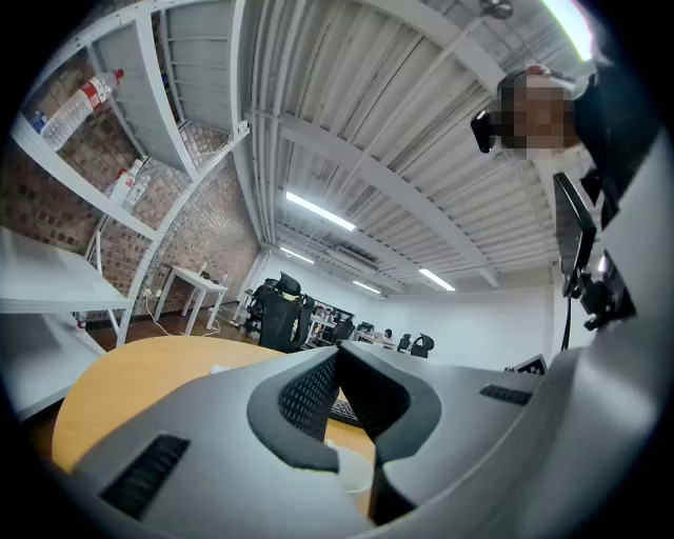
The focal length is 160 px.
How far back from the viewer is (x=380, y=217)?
2713 millimetres

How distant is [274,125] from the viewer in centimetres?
124.6

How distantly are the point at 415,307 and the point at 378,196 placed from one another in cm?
338.4

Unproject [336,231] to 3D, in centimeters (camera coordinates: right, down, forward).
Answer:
(-3.8, -79.1, 326.4)

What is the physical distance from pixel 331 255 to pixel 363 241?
43.55 inches

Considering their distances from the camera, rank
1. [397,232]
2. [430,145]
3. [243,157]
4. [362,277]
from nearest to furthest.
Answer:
[430,145]
[243,157]
[397,232]
[362,277]

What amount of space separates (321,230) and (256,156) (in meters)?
2.284

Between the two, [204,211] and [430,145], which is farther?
[204,211]

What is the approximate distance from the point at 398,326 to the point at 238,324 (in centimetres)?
408.3

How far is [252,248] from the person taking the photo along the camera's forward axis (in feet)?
13.776

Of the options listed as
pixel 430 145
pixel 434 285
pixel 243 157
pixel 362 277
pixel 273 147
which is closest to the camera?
pixel 430 145

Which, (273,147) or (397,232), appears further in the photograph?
(397,232)

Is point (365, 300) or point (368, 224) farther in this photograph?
point (365, 300)

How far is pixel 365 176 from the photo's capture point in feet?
5.641

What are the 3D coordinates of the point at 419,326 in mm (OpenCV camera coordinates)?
(2194, 1573, 3877)

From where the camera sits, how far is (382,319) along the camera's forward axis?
4446 mm

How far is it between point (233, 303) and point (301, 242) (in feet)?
9.062

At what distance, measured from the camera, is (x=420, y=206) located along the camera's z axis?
1903 mm

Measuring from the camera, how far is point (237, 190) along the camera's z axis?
2.107 meters

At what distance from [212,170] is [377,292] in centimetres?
444.9

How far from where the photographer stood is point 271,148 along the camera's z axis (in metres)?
1.527

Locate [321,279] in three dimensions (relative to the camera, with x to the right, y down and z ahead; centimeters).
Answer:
(-46.1, 29.9, 438.1)

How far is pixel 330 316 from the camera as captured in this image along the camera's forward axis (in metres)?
4.134
